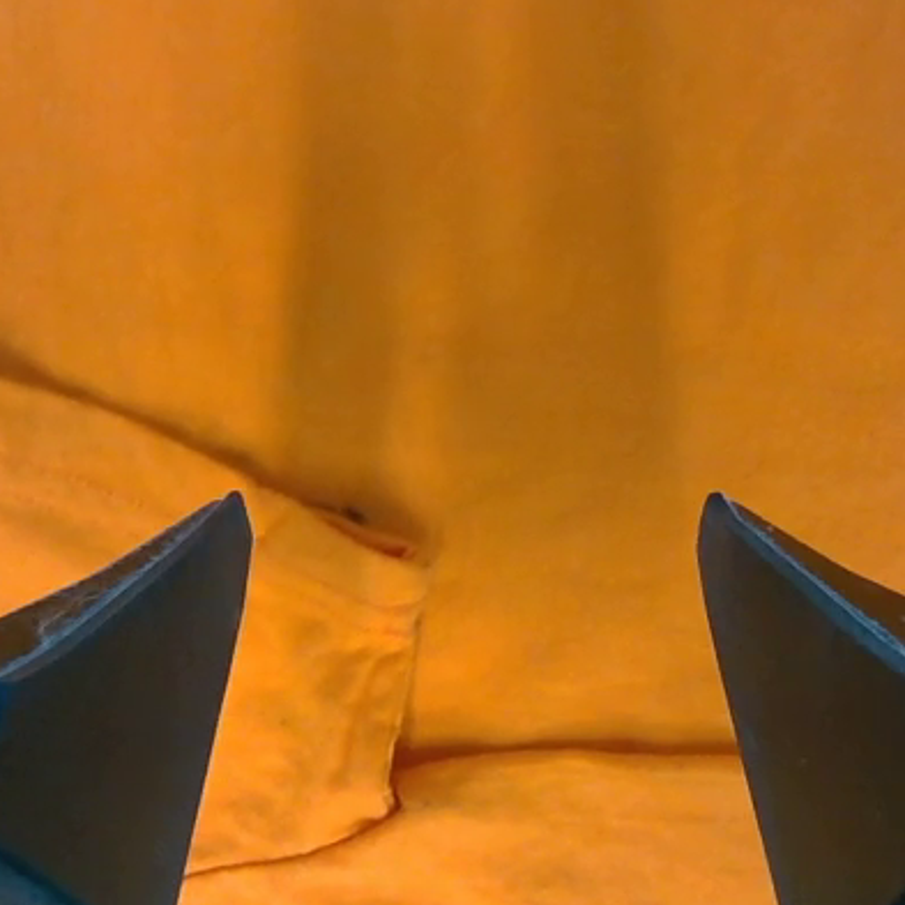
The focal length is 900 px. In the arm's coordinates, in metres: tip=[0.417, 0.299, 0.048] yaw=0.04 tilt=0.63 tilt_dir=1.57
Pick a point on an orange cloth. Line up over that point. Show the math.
Orange cloth: at (510, 199)
Going straight down, the gripper lands at: (466, 467)
Offset right in the image ≈ 0.008 m
Offset up in the image ≈ 0.052 m
Image right, in the arm's axes = (cos(yaw), sin(yaw)) = (cos(0.04), sin(0.04)) = (0.999, 0.040)
Image up, in the arm's axes = (-sin(yaw), cos(yaw)) = (-0.040, 0.999)
Move = offset right * image right + offset up * image up = 0.008 * (0.999, 0.040) + 0.052 * (-0.040, 0.999) = (0.006, 0.052) m
Goal = tip + move = (0.417, 0.299) + (0.006, 0.052) = (0.423, 0.351) m
Distance to move = sqrt(0.006^2 + 0.052^2) = 0.052 m
Lined up before moving (within 0.02 m)? 0.052 >= 0.02, so no
